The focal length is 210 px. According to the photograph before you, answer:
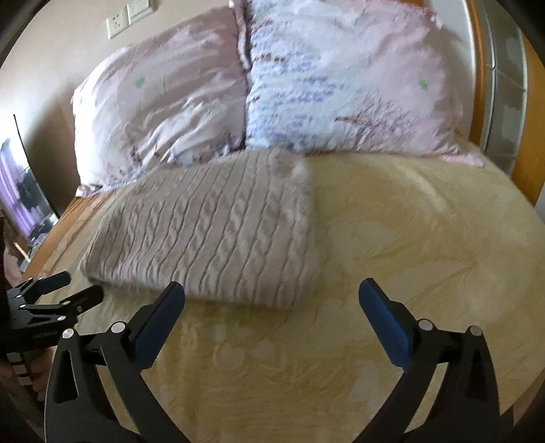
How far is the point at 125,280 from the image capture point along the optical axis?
0.15m

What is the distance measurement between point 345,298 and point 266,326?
64mm

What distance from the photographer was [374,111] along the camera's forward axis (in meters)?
0.26

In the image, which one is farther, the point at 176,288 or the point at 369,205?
the point at 369,205

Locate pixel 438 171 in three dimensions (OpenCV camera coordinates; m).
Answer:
(0.269, -0.081, 0.255)

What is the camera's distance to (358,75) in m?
0.24

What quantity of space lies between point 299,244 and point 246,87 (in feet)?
1.08

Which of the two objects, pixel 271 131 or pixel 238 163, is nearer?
pixel 238 163

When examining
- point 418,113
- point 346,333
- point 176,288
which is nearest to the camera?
point 176,288

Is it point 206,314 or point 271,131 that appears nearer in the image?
point 206,314

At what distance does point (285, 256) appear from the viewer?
14.3 centimetres

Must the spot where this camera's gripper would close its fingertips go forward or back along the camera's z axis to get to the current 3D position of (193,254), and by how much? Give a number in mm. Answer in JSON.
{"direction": "forward", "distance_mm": 24}

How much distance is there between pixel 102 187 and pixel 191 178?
426mm

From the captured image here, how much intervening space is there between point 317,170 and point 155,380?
313 mm

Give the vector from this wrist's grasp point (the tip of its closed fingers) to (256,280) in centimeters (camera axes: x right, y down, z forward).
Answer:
(-1.2, 0.1, 0.1)

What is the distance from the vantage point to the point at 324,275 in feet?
0.55

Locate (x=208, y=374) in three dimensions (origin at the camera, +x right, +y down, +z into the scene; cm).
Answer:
(-4.6, 10.8, 11.4)

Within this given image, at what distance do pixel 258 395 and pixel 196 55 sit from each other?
471mm

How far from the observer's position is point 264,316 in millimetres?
148

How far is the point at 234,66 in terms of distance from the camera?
1.003 ft

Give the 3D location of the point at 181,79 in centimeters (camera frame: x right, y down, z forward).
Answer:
(-16.9, -26.0, 29.1)

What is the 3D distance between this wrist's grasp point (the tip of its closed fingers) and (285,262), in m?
0.01

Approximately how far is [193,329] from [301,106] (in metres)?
0.32

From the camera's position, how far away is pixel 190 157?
0.35m

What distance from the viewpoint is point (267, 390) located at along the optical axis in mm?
103

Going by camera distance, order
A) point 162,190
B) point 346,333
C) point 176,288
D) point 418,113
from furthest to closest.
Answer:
point 418,113 → point 162,190 → point 346,333 → point 176,288

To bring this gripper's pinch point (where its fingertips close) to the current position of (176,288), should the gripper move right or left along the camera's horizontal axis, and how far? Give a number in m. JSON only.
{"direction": "left", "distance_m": 0.052}
